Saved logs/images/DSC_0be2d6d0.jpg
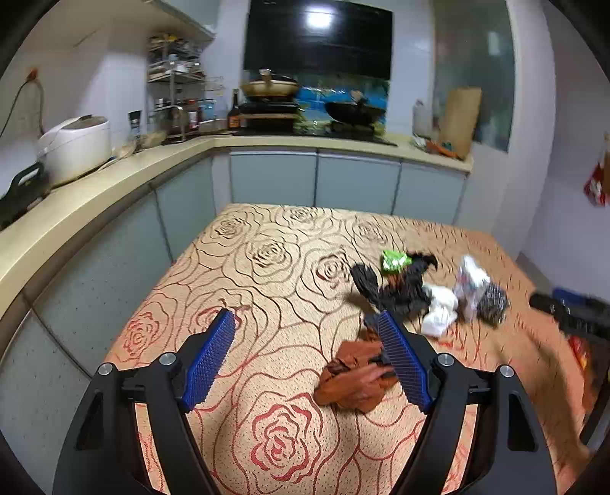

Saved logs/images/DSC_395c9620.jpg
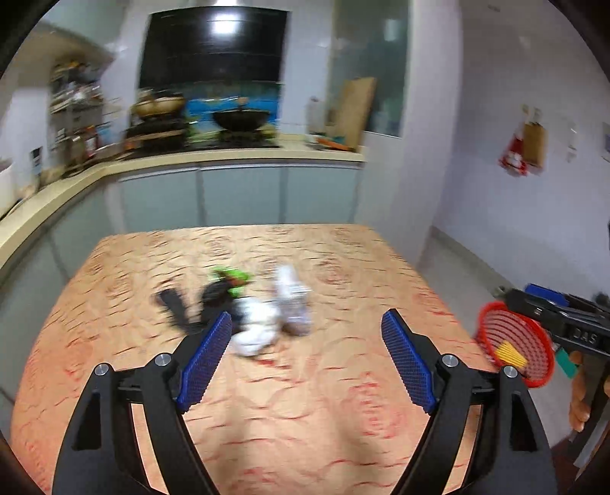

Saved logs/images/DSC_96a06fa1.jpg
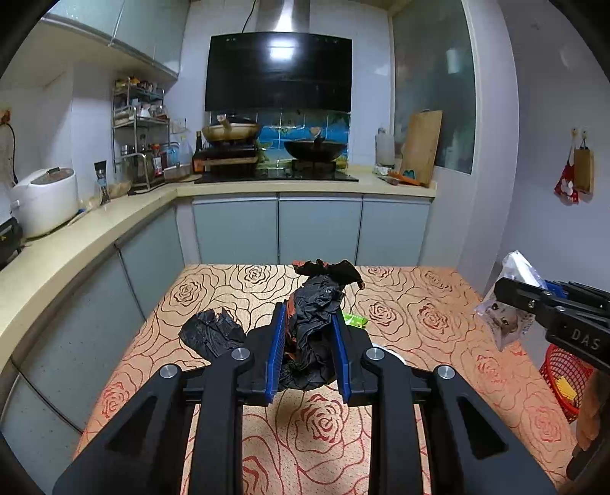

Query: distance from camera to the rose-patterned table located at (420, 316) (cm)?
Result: 36.3cm.
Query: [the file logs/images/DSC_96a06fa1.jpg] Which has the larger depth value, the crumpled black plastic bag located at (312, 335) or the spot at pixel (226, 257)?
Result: The spot at pixel (226, 257).
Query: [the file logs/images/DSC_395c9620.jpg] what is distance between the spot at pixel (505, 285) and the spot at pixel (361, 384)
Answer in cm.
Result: 205.7cm.
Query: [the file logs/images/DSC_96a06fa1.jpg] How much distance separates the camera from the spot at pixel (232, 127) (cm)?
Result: 91.5cm.
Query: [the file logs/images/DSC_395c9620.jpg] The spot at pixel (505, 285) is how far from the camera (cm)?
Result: 144.6cm.
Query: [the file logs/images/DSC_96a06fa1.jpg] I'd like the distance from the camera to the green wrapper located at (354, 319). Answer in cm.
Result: 32.7cm.
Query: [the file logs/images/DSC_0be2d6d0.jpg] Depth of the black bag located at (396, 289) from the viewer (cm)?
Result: 24.0cm.
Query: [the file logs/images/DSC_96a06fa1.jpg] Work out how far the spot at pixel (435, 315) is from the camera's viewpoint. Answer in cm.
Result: 36.0cm.
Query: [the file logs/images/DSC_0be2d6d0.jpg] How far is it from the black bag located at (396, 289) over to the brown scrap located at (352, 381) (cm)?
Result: 12.3cm.
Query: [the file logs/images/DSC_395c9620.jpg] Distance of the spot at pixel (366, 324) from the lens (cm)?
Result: 28.9cm.
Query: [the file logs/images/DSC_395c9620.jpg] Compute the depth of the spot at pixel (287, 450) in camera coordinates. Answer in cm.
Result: 14.9cm.
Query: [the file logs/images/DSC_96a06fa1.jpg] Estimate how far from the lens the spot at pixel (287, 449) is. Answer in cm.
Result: 17.4cm.
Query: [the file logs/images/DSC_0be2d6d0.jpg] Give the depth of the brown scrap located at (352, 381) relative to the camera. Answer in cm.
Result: 15.0cm.
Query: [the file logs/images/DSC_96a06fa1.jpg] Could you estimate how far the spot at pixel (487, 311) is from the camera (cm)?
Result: 13.8cm.
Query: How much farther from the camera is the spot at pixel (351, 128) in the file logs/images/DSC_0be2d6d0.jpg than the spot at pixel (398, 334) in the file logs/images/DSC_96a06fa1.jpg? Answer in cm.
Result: 74.1cm.
